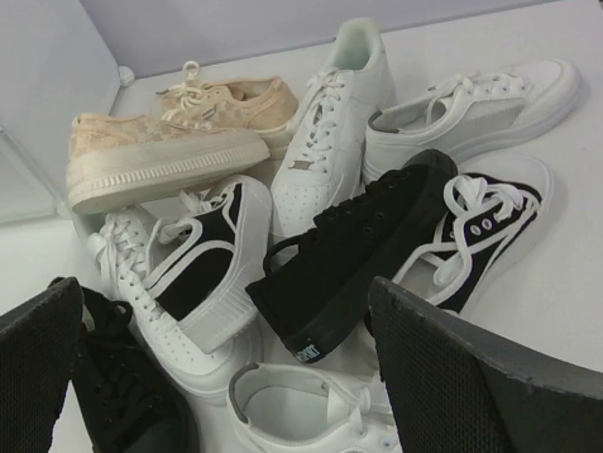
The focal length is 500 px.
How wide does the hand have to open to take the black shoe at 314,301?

0.073 meters.

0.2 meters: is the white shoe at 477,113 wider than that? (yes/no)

No.

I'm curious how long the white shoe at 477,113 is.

0.229 meters.

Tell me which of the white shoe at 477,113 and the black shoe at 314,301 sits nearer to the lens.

The black shoe.

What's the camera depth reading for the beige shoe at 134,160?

0.454 meters.

